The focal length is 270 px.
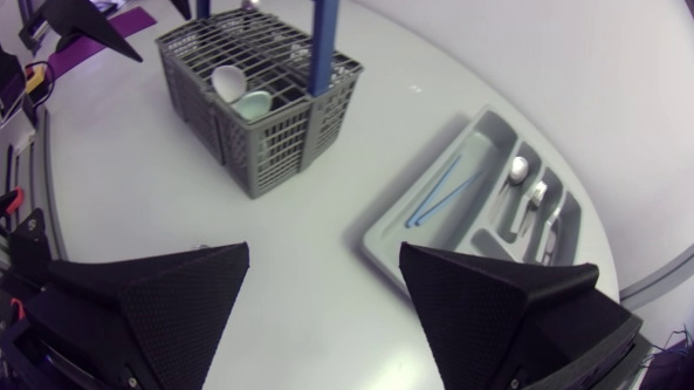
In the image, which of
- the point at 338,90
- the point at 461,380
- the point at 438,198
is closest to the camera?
the point at 461,380

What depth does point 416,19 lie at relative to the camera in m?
0.614

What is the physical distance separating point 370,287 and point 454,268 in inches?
8.26

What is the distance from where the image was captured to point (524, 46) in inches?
18.20

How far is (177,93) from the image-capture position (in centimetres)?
26.0

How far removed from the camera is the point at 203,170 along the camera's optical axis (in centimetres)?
28.5

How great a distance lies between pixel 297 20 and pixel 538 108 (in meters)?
0.647

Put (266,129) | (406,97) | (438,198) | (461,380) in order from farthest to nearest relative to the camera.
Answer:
1. (406,97)
2. (438,198)
3. (266,129)
4. (461,380)

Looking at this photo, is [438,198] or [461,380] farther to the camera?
[438,198]

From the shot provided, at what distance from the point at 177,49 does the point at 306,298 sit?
30.3 centimetres

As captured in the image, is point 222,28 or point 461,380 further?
point 222,28

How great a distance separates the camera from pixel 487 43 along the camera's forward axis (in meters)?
0.530

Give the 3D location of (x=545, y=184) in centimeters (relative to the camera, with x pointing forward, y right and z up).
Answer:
(39.9, 37.6, 1.4)

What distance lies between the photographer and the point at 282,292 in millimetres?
242

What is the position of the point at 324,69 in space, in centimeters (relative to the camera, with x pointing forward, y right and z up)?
(19.6, -1.7, 10.0)

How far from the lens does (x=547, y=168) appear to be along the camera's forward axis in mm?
382

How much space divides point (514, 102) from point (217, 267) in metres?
0.745

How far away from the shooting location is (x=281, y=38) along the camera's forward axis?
0.839 feet

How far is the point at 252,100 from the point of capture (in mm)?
171

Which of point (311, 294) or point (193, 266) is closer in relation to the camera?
point (193, 266)

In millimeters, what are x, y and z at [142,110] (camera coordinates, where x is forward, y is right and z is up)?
(303, -311, 126)

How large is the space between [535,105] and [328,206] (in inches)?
24.03

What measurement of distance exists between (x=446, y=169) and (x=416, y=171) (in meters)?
0.054
